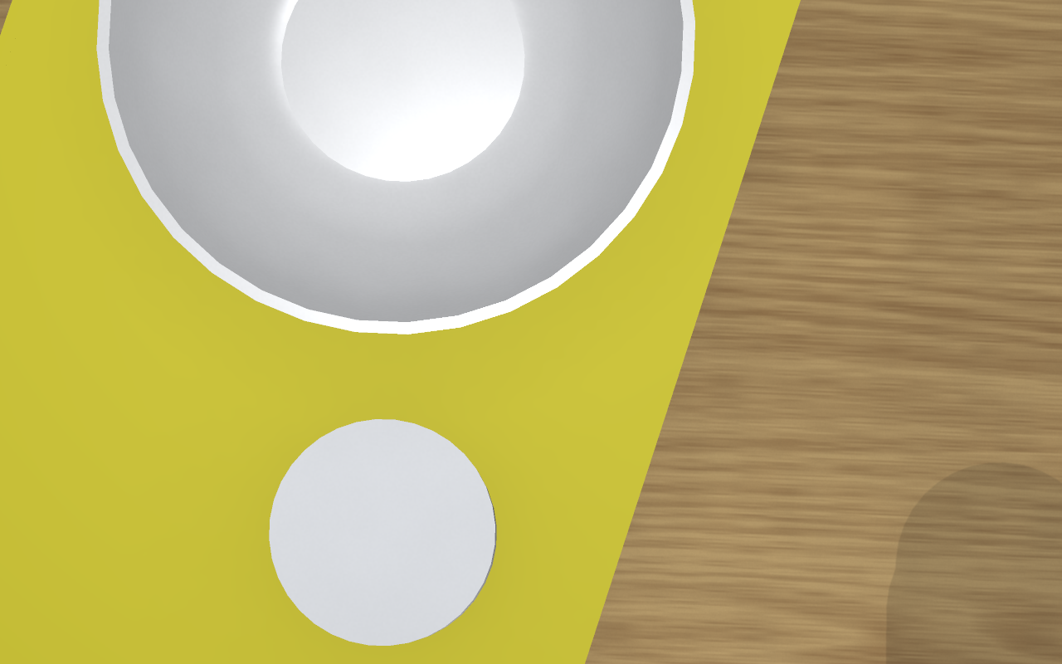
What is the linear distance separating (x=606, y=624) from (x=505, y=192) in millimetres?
525

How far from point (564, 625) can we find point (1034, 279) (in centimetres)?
55.7

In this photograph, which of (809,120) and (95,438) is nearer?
(95,438)

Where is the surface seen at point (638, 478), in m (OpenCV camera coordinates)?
(0.028, 0.038, 0.850)

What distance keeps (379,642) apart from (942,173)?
592 mm

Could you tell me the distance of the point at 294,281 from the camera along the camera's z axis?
82.4 cm

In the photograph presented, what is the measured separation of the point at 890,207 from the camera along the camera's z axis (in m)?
1.361

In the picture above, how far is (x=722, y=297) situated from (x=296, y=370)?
0.525 meters

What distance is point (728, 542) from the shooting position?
1.351m

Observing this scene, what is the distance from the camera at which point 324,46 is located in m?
0.856

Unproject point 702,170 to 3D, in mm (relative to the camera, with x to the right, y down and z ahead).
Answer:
(45, -42, 857)

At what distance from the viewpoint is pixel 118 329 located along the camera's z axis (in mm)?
854

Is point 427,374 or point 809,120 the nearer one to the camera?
point 427,374

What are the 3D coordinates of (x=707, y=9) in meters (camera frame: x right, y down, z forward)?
(0.046, -0.084, 0.860)

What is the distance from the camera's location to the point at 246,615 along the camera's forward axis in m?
0.848

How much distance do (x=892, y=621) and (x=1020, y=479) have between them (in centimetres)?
7.9

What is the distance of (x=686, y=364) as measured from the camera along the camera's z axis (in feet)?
4.451

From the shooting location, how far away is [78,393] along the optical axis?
33.58 inches

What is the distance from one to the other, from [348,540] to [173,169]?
0.339ft

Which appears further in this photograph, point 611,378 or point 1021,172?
point 1021,172

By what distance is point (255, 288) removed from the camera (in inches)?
32.00
